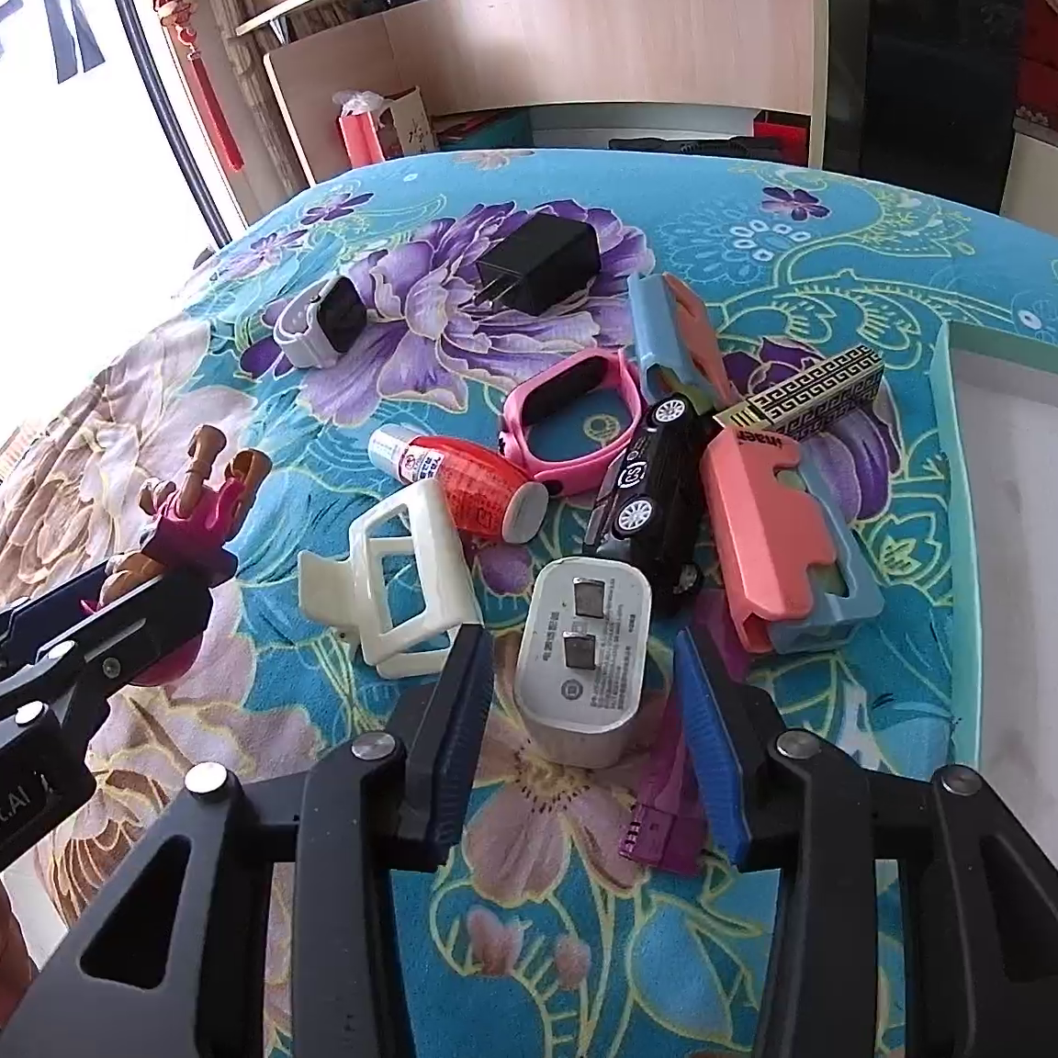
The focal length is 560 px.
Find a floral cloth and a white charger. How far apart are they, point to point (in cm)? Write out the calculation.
Floral cloth: pixel (542, 943), depth ≈ 10.6 cm
White charger: pixel (582, 649), depth ≈ 11.3 cm
Gap across the image ≈ 7.9 cm
Depth gap = 11.3 - 10.6 = 0.7 cm
Straight-line distance = √(gap across the image² + depth gap²) = √(7.9² + 0.7²) = 7.9 cm
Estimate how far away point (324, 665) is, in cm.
16.2
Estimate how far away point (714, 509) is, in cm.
15.9
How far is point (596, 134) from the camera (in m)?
1.45
